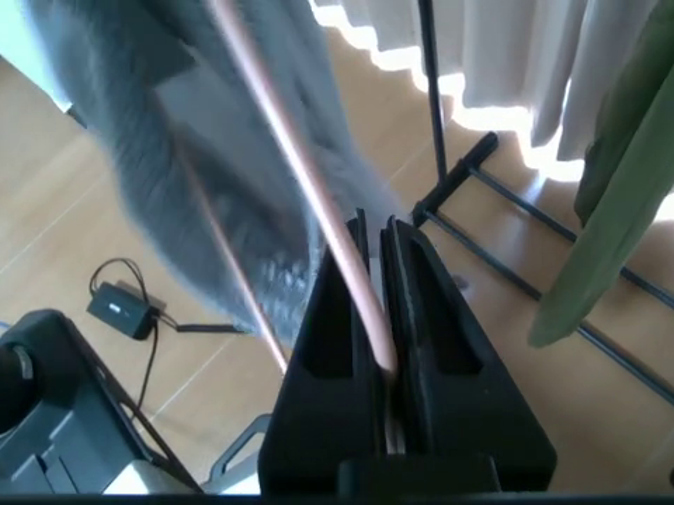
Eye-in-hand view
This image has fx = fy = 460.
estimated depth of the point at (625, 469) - 0.807 m
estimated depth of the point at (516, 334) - 0.944 m
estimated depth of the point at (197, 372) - 1.147 m
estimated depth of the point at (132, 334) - 1.193 m
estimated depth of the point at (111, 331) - 1.271 m
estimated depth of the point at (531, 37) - 0.888 m
